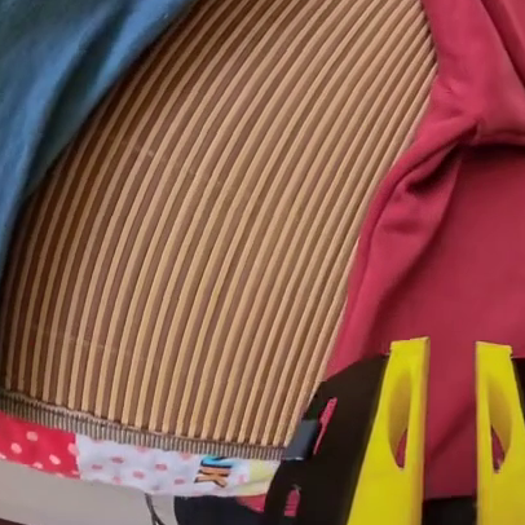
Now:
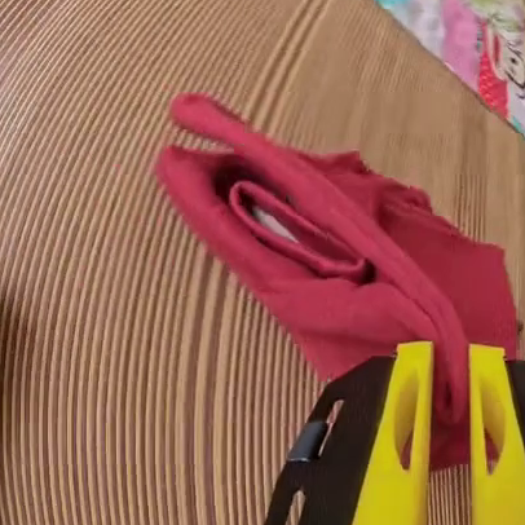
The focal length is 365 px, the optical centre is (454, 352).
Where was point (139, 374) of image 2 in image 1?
[396, 87]
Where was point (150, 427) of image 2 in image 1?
[385, 142]
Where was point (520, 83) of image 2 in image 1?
out of view
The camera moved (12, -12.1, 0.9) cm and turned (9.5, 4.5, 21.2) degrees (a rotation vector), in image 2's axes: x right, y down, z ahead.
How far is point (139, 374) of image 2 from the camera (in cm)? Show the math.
Match in image 1: (396, 87)
Lens distortion: too large to triangulate
Estimated depth ≈ 20.2 cm
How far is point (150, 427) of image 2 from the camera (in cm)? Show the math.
Match in image 1: (385, 142)
Lens distortion: too large to triangulate
Estimated depth ≈ 20.4 cm
